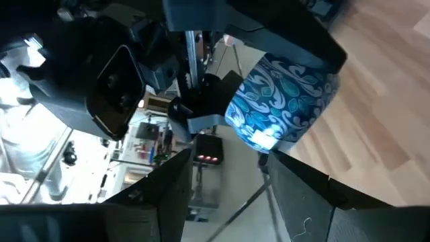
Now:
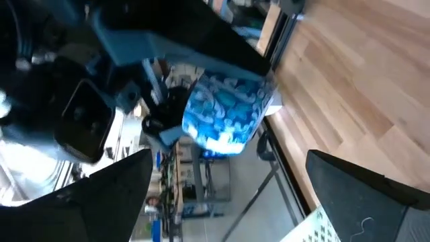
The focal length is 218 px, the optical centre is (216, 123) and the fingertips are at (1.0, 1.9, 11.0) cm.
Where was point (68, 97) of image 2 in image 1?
[105, 61]
